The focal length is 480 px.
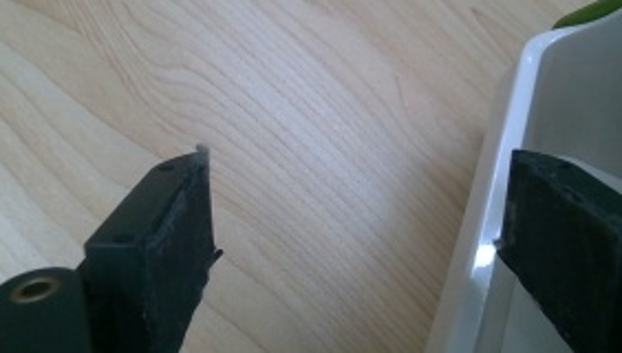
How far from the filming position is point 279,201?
0.186 meters

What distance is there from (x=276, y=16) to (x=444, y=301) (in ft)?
0.495

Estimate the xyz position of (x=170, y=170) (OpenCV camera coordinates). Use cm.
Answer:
(-2.6, -0.1, 9.1)

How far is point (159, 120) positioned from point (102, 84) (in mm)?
28

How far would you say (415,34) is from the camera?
22.7 centimetres

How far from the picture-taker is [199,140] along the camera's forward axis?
0.624 ft

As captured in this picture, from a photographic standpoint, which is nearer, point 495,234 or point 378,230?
point 495,234

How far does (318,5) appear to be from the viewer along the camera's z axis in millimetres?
224

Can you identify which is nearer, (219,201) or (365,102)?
(219,201)

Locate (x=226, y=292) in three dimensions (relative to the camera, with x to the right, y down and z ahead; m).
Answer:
(-0.030, 0.040, 0.171)

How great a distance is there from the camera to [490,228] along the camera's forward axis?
0.340 ft

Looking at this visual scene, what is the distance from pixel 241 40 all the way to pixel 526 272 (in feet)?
0.526

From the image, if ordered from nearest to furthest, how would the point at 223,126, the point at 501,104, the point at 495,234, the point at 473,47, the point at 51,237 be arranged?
the point at 495,234, the point at 501,104, the point at 51,237, the point at 223,126, the point at 473,47

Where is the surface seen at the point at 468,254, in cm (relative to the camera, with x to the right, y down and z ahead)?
(3.5, 1.7, 10.7)

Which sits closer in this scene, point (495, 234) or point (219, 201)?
point (495, 234)

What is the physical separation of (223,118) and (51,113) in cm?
6.6

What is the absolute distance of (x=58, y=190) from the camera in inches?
6.88

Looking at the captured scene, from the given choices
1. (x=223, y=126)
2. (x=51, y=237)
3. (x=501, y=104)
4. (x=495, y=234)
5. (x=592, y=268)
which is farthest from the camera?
(x=223, y=126)

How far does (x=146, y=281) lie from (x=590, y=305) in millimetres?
65

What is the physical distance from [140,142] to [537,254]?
14.9 centimetres

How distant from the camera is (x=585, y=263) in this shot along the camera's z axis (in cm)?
7.3

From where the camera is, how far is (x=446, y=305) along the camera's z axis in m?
0.121

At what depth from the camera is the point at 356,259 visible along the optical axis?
18.2cm
